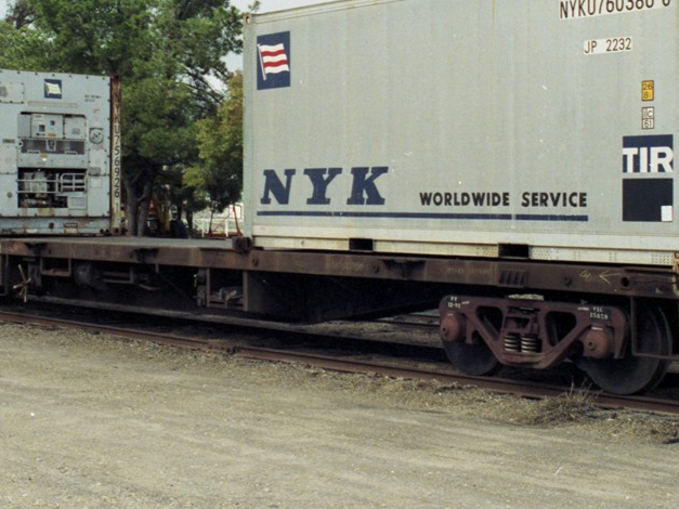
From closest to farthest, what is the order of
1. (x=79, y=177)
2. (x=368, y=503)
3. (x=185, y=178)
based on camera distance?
1. (x=368, y=503)
2. (x=79, y=177)
3. (x=185, y=178)

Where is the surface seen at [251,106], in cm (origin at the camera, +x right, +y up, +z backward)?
(-103, 174, -1259)

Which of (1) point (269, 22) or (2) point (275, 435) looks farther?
(1) point (269, 22)

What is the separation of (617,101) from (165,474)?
496 centimetres

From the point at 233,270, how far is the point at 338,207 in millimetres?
1957

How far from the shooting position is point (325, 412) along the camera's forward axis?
9.43 meters

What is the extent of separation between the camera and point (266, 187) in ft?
40.7

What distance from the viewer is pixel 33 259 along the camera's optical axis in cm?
1625

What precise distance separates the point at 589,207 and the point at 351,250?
294 cm

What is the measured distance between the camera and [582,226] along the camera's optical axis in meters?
9.50

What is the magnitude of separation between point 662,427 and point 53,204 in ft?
39.5

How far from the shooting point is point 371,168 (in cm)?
1122

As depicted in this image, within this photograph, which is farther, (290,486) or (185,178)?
(185,178)

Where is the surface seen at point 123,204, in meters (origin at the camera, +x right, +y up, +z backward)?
(-8.93, 2.10, -44.61)

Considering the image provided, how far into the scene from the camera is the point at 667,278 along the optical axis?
28.9ft

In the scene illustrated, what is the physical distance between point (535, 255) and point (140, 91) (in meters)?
31.1

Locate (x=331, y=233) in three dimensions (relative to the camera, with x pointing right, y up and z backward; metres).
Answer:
(-0.08, 0.23, -11.59)

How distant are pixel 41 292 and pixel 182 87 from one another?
956 inches

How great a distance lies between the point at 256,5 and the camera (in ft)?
161

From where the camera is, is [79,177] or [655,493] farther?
[79,177]

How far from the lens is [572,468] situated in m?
7.35

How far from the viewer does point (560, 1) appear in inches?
375

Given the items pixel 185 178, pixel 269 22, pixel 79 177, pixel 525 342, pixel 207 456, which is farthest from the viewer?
pixel 185 178
